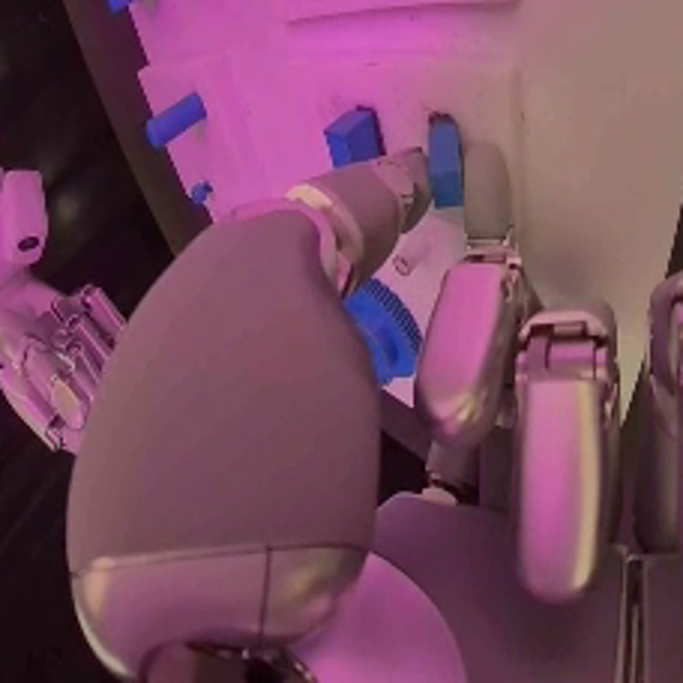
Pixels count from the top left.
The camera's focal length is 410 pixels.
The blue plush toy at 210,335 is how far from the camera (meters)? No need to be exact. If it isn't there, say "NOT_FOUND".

NOT_FOUND

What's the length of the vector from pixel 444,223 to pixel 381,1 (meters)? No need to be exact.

About 0.08 m, straight-line.

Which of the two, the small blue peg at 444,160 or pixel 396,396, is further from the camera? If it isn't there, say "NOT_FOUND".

That's pixel 396,396.

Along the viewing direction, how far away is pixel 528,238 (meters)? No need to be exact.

It's roughly 0.14 m from the lens.

